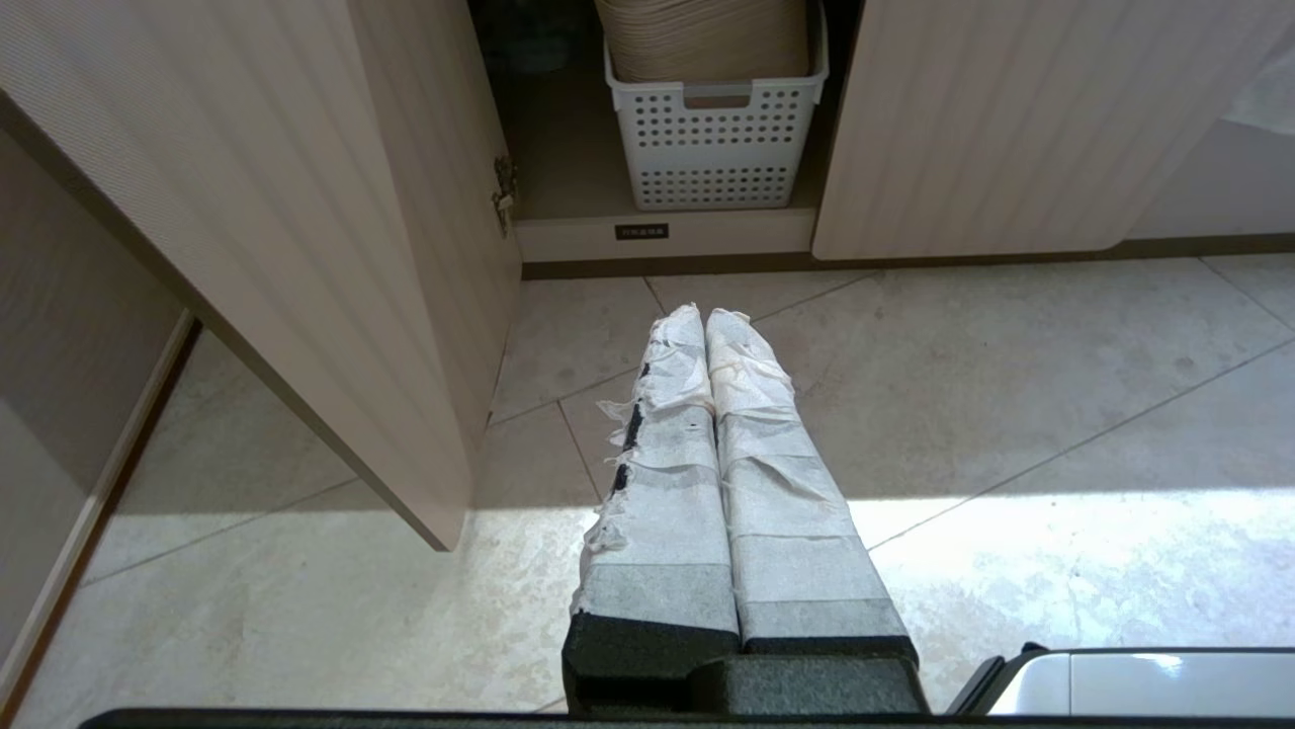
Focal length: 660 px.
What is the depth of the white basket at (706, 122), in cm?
80.5
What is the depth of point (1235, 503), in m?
0.736
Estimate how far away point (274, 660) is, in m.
0.696
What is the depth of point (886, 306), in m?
0.921
